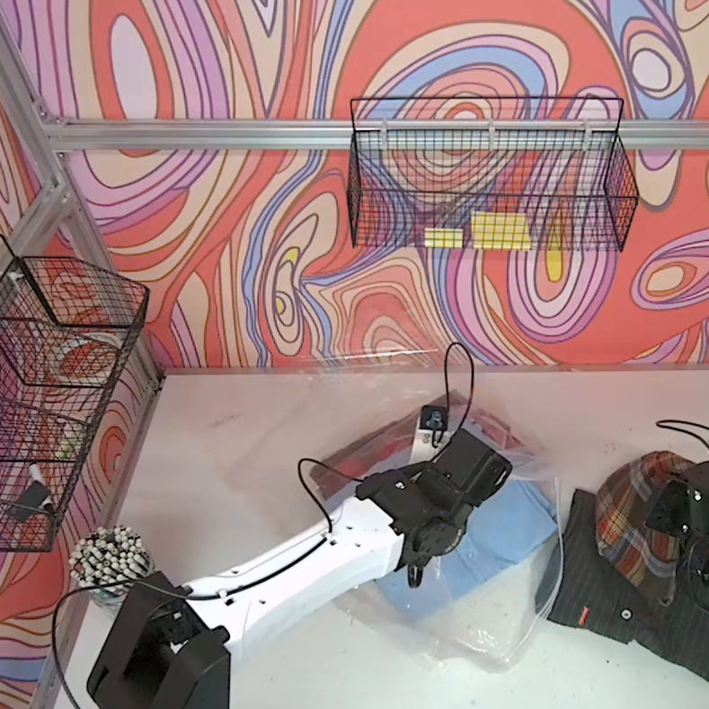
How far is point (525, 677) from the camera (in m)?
0.879
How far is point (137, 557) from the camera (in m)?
0.781
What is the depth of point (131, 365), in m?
1.210
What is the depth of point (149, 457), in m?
1.130
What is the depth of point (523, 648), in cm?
88.8
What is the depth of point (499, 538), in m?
0.970
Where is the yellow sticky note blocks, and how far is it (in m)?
(490, 233), 0.847 m
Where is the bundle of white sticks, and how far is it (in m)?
(105, 556), 0.774 m
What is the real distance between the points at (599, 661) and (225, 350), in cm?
84.4
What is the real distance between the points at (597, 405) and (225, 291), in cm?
68.2
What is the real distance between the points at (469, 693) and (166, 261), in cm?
82.5
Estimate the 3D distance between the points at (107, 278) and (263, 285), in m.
0.314
